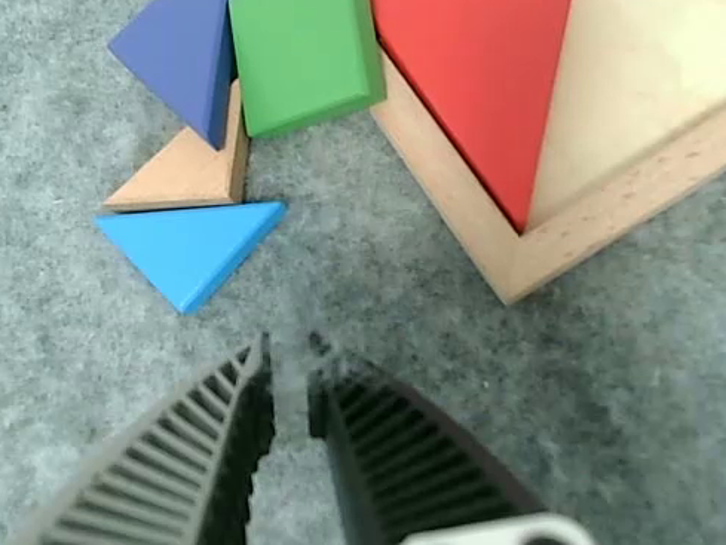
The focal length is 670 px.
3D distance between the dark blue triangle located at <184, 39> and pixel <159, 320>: 0.071 meters.
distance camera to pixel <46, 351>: 0.171 meters.
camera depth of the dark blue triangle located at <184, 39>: 0.167 meters.
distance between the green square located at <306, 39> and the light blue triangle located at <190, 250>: 0.056 meters.
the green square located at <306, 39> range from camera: 0.154 meters.
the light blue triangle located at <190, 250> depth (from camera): 0.158 meters.
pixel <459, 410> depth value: 0.147 meters.
